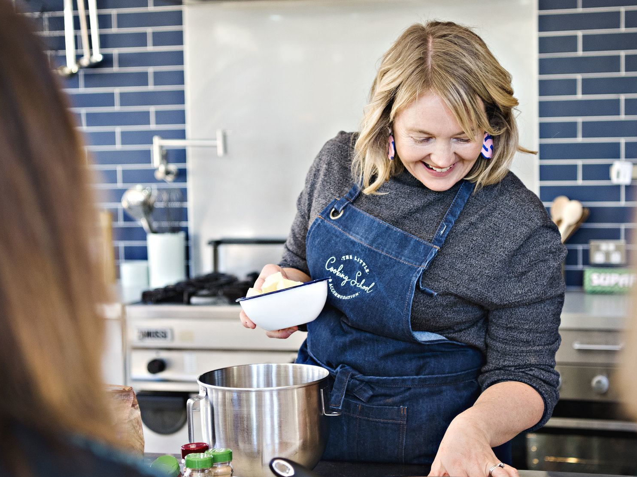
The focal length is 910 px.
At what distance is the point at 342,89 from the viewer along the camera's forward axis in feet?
11.9

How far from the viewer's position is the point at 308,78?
3.65 meters

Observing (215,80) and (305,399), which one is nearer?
(305,399)

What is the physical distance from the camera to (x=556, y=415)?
289 cm

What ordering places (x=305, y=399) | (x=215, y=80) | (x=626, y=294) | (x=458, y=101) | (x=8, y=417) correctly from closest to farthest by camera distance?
1. (x=8, y=417)
2. (x=305, y=399)
3. (x=458, y=101)
4. (x=626, y=294)
5. (x=215, y=80)

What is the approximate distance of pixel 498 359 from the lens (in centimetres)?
178

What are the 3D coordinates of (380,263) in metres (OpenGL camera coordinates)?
(0.13, -0.05, -1.87)

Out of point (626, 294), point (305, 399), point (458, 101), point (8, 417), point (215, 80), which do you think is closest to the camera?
point (8, 417)

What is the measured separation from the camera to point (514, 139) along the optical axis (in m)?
1.86

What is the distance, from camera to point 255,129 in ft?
12.2

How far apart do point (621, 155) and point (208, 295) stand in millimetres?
1602

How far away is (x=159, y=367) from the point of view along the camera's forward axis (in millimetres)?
3201

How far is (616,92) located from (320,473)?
2.27m

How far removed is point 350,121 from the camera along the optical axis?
11.9ft

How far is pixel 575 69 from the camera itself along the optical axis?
3.36m

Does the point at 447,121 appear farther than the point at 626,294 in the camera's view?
No

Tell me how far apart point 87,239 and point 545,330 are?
129 centimetres

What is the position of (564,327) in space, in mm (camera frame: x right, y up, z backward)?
(779, -283, -2874)

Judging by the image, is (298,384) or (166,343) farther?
(166,343)

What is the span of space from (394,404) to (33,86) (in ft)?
4.45

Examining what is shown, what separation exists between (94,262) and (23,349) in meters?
0.09

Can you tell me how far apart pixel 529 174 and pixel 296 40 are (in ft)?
3.51

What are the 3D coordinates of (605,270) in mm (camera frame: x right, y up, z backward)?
(1029, -114, -3252)
